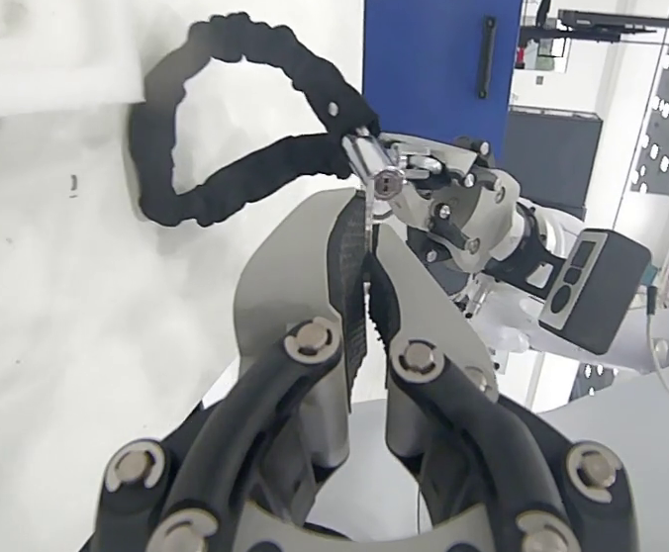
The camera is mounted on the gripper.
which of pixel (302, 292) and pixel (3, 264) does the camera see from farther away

Pixel (3, 264).

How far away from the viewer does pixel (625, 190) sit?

Approx. 582.4 cm.

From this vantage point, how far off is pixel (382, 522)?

Approx. 49.7 cm.

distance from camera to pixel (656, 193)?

Approx. 575.8 cm.

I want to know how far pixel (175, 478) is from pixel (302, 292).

Approx. 4.4 cm.

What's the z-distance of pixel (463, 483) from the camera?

Approx. 7.9 cm.

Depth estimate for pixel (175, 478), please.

Approx. 7.4 cm.

